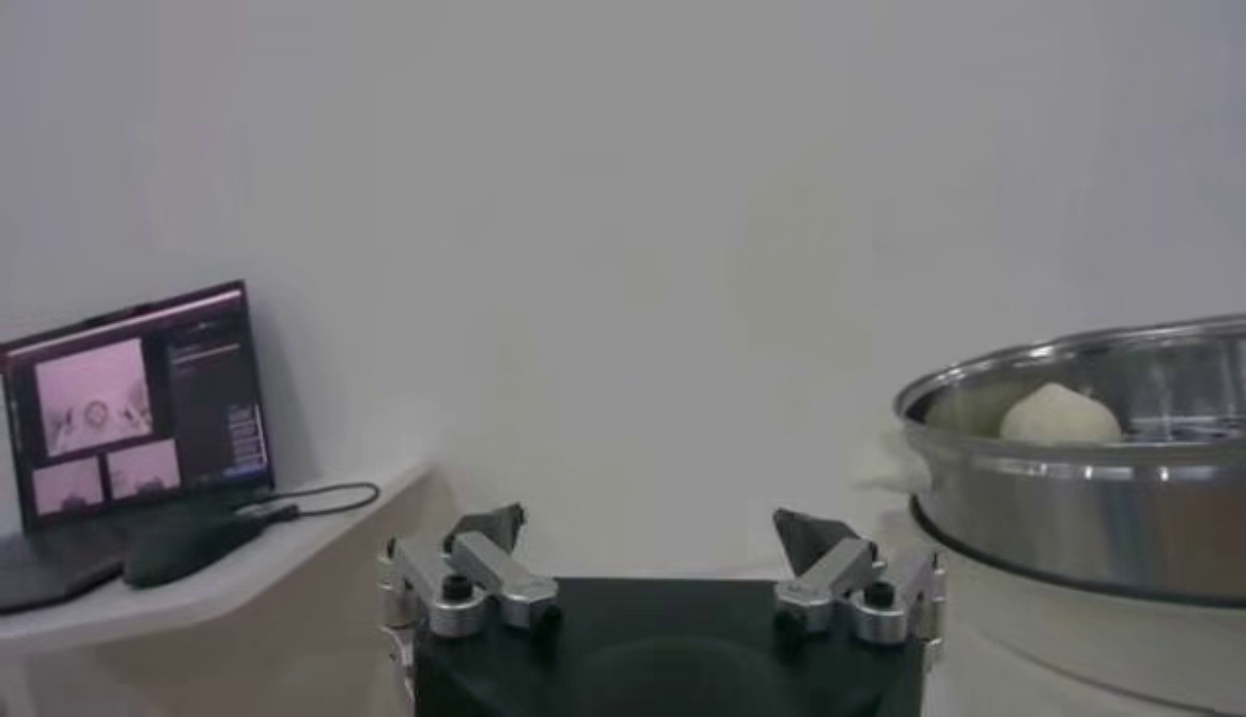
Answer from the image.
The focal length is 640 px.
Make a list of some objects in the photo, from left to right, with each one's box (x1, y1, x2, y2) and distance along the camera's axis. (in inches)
black laptop: [0, 283, 273, 614]; 31.2 in
black computer mouse: [123, 507, 296, 588]; 19.7 in
stainless steel steamer pot: [894, 316, 1246, 606]; 11.2 in
white steamed bun: [1001, 384, 1123, 442]; 18.0 in

